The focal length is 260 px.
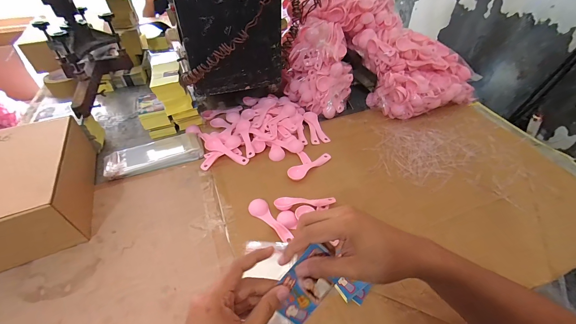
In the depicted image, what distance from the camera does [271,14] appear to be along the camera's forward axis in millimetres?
518

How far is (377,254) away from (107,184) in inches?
20.98

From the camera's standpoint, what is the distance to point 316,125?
2.147ft

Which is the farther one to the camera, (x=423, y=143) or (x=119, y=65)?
(x=119, y=65)

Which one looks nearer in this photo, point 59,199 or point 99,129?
point 59,199

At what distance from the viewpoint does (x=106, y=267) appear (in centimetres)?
40.2

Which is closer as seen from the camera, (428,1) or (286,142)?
(286,142)

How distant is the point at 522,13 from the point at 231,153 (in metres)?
1.11

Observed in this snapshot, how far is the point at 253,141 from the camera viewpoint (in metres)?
0.60

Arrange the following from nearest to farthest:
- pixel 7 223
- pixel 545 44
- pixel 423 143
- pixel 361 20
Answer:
pixel 7 223 → pixel 423 143 → pixel 361 20 → pixel 545 44

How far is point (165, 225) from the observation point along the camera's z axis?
454 millimetres

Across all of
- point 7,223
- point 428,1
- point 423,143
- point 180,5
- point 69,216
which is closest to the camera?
point 7,223

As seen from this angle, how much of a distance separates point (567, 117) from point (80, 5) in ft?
5.06

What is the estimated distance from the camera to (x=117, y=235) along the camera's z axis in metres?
0.44

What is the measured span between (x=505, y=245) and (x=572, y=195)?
205 mm

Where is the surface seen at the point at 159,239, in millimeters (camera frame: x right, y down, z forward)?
(-218, 131, 436)

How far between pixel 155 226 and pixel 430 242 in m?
0.43

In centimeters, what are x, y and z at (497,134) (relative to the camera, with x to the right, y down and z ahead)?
(52.3, -7.0, 64.1)

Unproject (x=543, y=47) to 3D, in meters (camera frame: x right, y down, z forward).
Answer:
(0.868, -0.391, 0.874)

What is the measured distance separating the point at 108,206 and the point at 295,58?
0.53 meters

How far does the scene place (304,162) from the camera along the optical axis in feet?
1.85

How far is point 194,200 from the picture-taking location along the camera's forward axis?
1.620ft

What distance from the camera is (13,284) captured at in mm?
384
